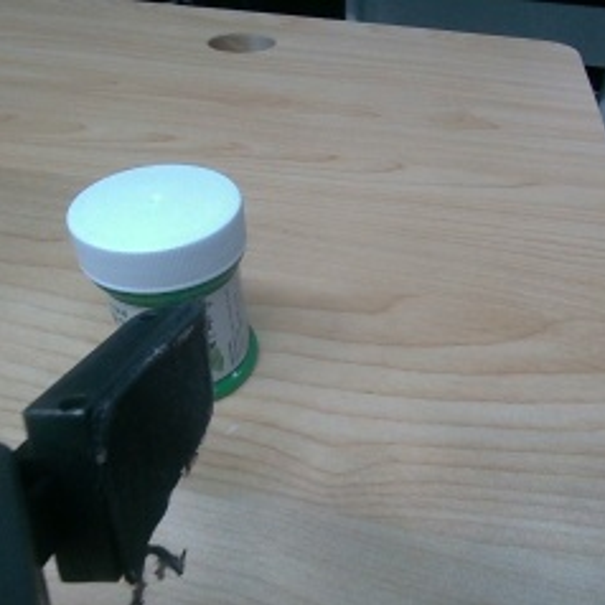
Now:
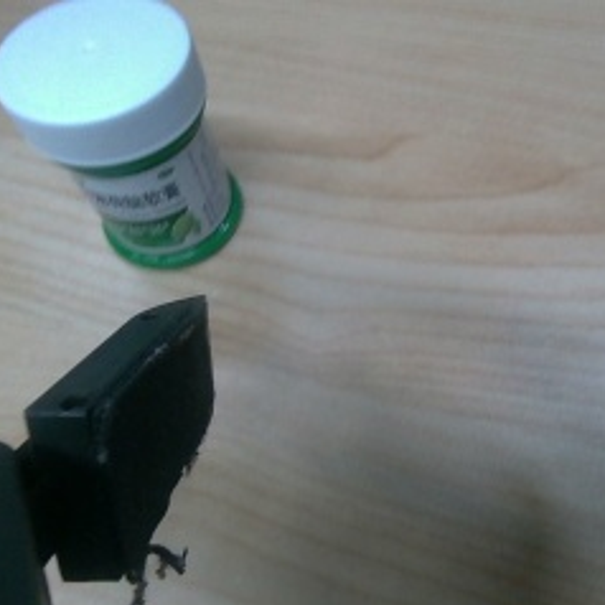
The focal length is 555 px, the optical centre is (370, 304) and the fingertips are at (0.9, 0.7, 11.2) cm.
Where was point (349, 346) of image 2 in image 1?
[367, 477]
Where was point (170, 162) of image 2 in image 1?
[209, 296]
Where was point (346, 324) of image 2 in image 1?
[363, 455]
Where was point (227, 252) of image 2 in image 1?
[243, 391]
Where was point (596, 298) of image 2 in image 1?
[595, 429]
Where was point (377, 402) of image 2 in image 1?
[398, 531]
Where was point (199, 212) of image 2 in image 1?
[224, 348]
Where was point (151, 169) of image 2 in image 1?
[191, 300]
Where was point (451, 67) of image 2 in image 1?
[437, 244]
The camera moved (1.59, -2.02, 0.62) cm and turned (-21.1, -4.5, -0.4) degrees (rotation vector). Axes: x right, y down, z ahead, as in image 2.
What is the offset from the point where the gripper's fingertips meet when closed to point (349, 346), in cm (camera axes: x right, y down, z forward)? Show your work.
Match in image 1: (367, 477)
Lens distortion: small
Without the rotation = (367, 477) rotated by (21.1, 4.5, 0.4) degrees = (410, 267)
Parallax in y = 267 - 346 = -79 px
Pixels from centre = 267 - 304 = -37 px
Depth = (focal length * move down - pixels from centre * move ahead) / parallax = (555 * (-2.02) - (-37) * 0.62) / (-79) = (-1121.1 - (-22.94)) / (-79) = -1098.16 / (-79) = 13.9 cm
Right of the camera = (x - centre x) * depth / focal length = (349 - 370) * 13.9 / 555 = -0.5 cm
Down from the camera = (y - centre y) * depth / focal length = (346 - 304) * 13.9 / 555 = 1.1 cm
From the fingertips = (right, down, depth) - fingertips = (-0.5, 1.1, 13.9) - (0.9, 0.7, 11.2) = (-1.4, 0.4, 2.7) cm
If I closed now, would that point be between the fingertips? no
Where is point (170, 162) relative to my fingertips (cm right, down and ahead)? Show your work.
Match in image 1: (209, 296)
Lens distortion: small
Without the rotation = (209, 296) rotated by (21.1, 4.5, 0.4) degrees = (246, 82)
Parallax in y = 82 - 162 = -80 px
Pixels from centre = 82 - 304 = -222 px
Depth = (focal length * move down - pixels from centre * move ahead) / parallax = (555 * (-2.02) - (-222) * 0.62) / (-80) = (-1121.1 - (-137.64)) / (-80) = -983.46 / (-80) = 12.3 cm
Right of the camera = (x - centre x) * depth / focal length = (170 - 370) * 12.3 / 555 = -4.4 cm
Down from the camera = (y - centre y) * depth / focal length = (162 - 304) * 12.3 / 555 = -3.1 cm
From the fingertips = (right, down, depth) - fingertips = (-4.4, -3.1, 12.3) - (0.9, 0.7, 11.2) = (-5.3, -3.8, 1.1) cm
If I closed now, would that point be between the fingertips? no
